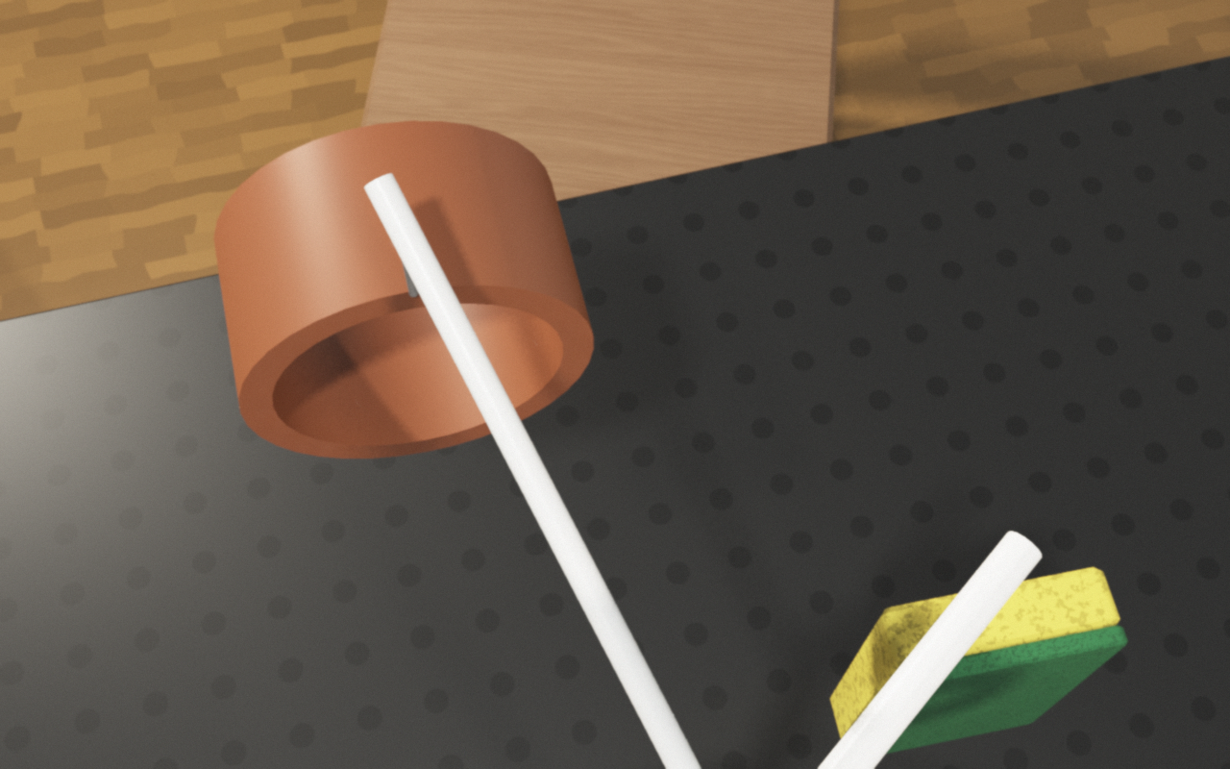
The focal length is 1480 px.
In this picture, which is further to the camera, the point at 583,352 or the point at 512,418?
the point at 583,352

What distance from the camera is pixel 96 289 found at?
5.974ft

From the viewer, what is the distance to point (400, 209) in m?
0.31

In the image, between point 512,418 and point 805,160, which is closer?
point 512,418

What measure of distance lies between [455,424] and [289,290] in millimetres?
83

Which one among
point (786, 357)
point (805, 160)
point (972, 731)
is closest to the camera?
point (972, 731)

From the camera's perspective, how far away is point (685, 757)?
1.039 ft

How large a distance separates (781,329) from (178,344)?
310mm

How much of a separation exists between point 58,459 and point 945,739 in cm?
44.8

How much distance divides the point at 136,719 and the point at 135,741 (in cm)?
1.0

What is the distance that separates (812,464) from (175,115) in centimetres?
142.8

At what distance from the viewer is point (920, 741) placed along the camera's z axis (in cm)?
52.7

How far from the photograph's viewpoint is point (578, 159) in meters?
1.37

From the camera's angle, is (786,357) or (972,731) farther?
(786,357)

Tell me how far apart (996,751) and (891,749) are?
169mm

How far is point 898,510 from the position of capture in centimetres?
72.6

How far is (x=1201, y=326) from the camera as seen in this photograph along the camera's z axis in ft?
2.54

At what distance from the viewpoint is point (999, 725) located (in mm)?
531

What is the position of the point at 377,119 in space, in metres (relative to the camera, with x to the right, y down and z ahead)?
(-0.222, -0.247, 1.381)

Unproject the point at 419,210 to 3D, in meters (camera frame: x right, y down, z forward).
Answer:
(-0.047, -0.041, 0.354)

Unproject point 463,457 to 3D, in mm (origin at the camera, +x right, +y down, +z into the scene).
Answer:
(-75, 36, 734)

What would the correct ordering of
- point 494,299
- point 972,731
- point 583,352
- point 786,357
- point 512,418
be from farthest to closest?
point 786,357 → point 972,731 → point 583,352 → point 494,299 → point 512,418

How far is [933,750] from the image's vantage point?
0.68m
